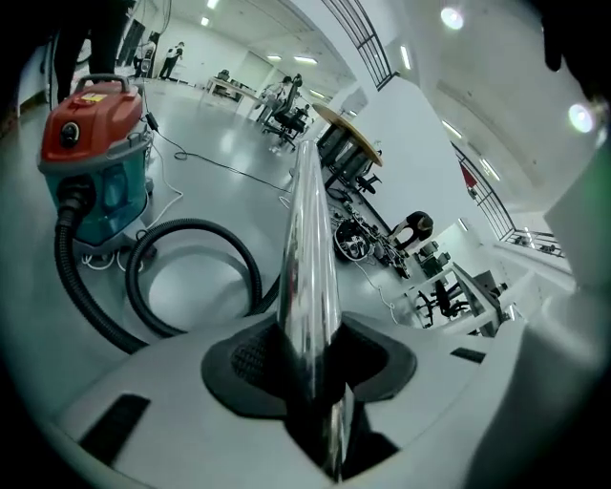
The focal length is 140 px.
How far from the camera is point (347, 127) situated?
1.020 m

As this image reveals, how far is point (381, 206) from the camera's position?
11.763 feet

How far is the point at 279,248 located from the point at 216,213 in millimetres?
374

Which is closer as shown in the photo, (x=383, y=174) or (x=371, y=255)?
(x=371, y=255)

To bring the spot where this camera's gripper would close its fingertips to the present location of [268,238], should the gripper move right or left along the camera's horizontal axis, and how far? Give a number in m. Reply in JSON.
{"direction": "left", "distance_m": 0.211}

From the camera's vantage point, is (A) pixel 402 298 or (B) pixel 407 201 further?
(B) pixel 407 201

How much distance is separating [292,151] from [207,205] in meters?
2.336

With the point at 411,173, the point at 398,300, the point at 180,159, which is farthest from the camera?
the point at 411,173

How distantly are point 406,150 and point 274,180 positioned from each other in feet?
12.359

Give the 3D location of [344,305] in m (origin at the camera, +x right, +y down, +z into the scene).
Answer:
(0.232, 0.388, 0.819)

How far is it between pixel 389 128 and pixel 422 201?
219.4cm

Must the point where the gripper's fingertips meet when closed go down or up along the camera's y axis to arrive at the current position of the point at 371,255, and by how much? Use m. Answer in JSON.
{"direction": "down", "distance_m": 0.114}

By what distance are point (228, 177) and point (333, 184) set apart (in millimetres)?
2262

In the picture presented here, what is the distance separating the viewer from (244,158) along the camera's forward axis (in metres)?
1.166

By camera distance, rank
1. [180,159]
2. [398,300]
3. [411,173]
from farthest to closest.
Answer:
[411,173]
[398,300]
[180,159]

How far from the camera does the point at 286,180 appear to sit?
1.401 metres

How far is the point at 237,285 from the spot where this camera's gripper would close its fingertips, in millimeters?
506

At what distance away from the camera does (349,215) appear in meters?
2.003

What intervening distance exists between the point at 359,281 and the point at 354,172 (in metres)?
2.961

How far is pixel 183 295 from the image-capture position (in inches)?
14.66

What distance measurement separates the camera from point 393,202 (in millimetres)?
3377

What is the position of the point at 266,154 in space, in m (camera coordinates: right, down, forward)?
(-0.470, -1.052, 1.548)

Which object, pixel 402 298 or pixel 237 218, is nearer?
pixel 237 218

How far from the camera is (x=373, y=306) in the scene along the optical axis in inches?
39.97

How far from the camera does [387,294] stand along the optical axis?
1286 millimetres

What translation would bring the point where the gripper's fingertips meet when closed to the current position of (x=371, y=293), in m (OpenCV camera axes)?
(0.545, 0.385, 1.000)

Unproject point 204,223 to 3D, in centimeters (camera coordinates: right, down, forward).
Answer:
(-35.5, -6.2, 44.3)
